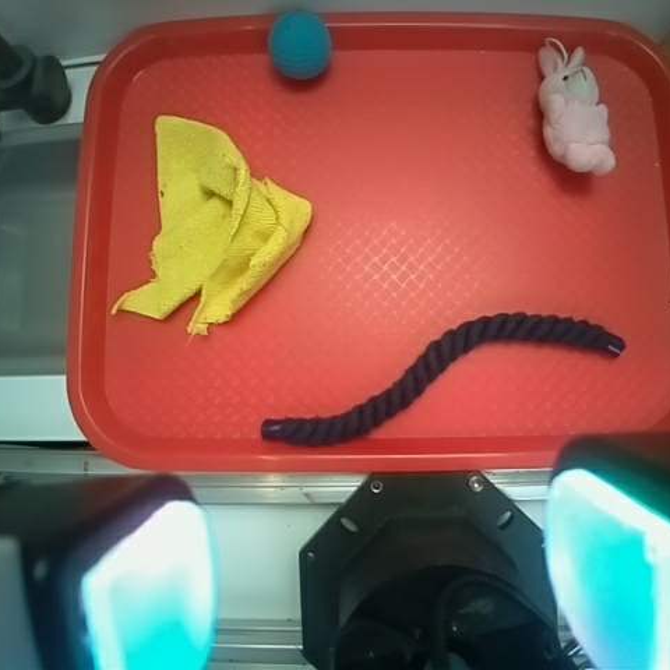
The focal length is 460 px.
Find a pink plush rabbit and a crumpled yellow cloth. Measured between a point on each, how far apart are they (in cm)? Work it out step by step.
Pink plush rabbit: pixel (577, 113), depth ≈ 27.2 cm
Crumpled yellow cloth: pixel (212, 236), depth ≈ 28.1 cm
Gap across the image ≈ 23.5 cm
Depth gap = 28.1 - 27.2 = 0.9 cm
Total distance = √(gap across the image² + depth gap²) = √(23.5² + 0.9²) = 23.5 cm
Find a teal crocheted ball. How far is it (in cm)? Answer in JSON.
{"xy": [300, 42], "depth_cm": 27.7}
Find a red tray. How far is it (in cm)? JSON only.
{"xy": [380, 451], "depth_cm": 27.2}
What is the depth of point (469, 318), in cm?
29.3
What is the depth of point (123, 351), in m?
0.286
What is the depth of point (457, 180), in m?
0.301
